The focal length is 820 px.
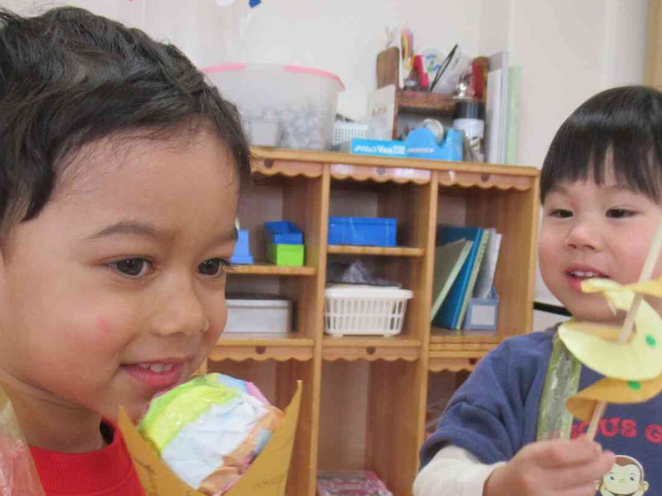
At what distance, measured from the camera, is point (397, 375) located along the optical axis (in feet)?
9.19

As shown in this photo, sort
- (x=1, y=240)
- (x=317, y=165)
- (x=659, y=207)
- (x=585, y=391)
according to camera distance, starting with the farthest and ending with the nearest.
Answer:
(x=317, y=165), (x=659, y=207), (x=1, y=240), (x=585, y=391)

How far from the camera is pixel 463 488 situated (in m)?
0.76

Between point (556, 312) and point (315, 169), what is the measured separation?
0.91 metres

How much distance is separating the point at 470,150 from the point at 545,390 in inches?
77.3

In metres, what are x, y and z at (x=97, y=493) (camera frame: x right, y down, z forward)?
(-0.20, 0.21, 0.70)

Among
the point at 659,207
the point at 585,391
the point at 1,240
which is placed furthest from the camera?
the point at 659,207

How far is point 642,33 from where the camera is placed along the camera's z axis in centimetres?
284

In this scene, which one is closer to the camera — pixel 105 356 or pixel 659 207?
pixel 105 356

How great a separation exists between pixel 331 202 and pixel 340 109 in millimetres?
337

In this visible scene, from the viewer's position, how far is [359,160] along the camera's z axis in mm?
2520

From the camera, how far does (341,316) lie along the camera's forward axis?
8.42 feet

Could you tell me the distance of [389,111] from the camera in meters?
2.80

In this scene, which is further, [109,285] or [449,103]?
[449,103]

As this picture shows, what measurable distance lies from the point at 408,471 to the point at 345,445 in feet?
1.40

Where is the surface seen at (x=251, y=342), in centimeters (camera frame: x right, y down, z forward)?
(-24, 28, 244)

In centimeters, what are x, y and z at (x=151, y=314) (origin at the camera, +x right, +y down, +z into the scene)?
(-14, 5, 62)

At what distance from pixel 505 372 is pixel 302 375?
180cm

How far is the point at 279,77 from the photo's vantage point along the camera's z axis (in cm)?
254

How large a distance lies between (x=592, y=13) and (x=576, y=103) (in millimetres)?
307

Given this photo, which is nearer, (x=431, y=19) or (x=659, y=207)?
(x=659, y=207)

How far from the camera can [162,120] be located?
66 cm

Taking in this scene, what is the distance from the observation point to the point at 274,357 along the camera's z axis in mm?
2474
